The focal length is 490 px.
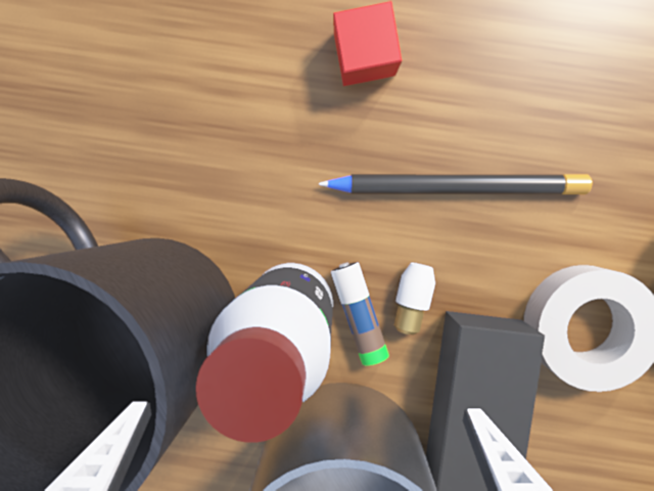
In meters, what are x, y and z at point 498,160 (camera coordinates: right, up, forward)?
(0.086, 0.043, 0.244)

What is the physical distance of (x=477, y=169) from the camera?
0.245 m

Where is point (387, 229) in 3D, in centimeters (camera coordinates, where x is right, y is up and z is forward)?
(3.1, 0.8, 24.9)

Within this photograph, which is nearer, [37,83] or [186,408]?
[186,408]

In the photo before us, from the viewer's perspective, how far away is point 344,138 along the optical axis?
9.66 inches

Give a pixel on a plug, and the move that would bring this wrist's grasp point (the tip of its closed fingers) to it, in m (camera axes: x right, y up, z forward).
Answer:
(414, 298), offset (0.047, 0.022, 0.095)

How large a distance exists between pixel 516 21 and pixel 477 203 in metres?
0.089

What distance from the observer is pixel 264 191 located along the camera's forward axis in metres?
0.249

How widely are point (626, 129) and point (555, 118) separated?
0.036m

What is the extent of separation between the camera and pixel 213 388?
0.136m

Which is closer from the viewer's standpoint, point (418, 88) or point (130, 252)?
point (130, 252)

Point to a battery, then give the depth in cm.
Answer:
(360, 313), 23.8 cm

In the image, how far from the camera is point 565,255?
0.812 ft

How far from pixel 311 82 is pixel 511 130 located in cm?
10.2

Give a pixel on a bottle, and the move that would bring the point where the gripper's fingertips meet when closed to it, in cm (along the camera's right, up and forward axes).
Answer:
[267, 354], offset (-1.1, 1.7, -0.5)

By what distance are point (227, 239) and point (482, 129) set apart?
5.52 inches

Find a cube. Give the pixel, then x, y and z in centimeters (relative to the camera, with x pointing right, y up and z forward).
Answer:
(367, 43), at (1.8, 8.9, 21.6)

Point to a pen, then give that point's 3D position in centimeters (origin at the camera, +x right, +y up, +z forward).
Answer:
[463, 184], at (6.6, 2.9, 23.6)

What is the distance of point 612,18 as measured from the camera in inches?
9.35

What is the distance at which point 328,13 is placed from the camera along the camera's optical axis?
0.241m

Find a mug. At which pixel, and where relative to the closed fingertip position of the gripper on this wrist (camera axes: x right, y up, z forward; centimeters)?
(92, 349), offset (-11.6, -0.6, 11.4)

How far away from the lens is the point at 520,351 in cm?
22.0

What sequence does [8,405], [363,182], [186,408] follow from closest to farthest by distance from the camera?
[186,408], [8,405], [363,182]
